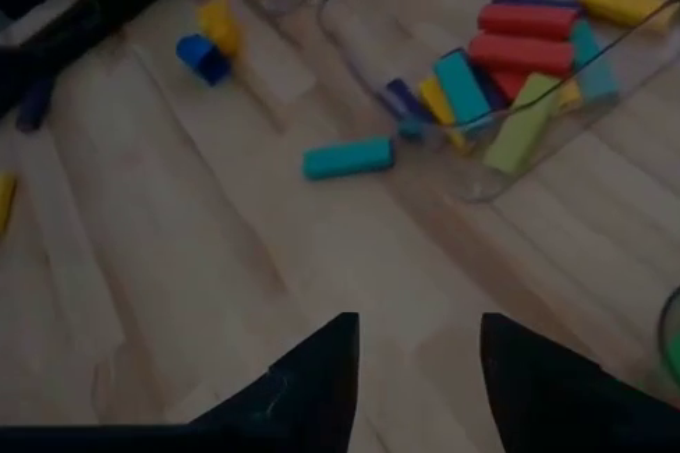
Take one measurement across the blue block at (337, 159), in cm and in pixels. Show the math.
Physical span: about 7.8 cm
Edges: (303, 164), (393, 152)
Apparent span = sqrt((393 - 303)^2 + (164 - 152)^2) = 91 px
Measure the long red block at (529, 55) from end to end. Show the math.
Physical span: about 7.9 cm
Edges: (468, 49), (572, 60)
Apparent span = sqrt((572 - 468)^2 + (60 - 49)^2) = 105 px
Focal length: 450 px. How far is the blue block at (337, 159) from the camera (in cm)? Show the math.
Distance = focal length * physical span / apparent span = 450 * 7.8 / 91 = 38.6 cm
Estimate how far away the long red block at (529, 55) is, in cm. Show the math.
Distance = focal length * physical span / apparent span = 450 * 7.9 / 105 = 33.9 cm
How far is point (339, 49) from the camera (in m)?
0.449
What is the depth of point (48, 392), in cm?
38.2
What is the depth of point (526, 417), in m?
0.080
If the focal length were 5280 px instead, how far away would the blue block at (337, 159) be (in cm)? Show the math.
Distance = focal length * physical span / apparent span = 5280 * 7.8 / 91 = 452.6 cm
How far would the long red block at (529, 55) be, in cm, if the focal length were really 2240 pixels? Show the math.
Distance = focal length * physical span / apparent span = 2240 * 7.9 / 105 = 168.5 cm
